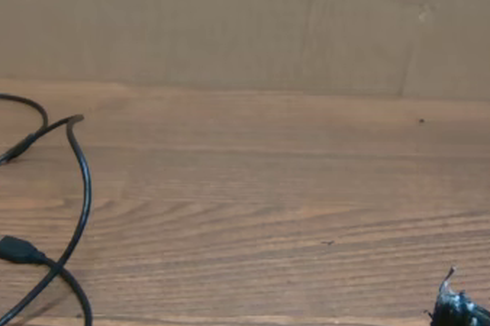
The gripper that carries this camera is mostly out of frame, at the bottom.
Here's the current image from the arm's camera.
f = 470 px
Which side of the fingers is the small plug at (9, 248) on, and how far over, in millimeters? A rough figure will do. left by 143 mm
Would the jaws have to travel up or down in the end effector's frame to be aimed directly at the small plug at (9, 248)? down
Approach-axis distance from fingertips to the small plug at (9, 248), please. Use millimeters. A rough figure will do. 196 mm
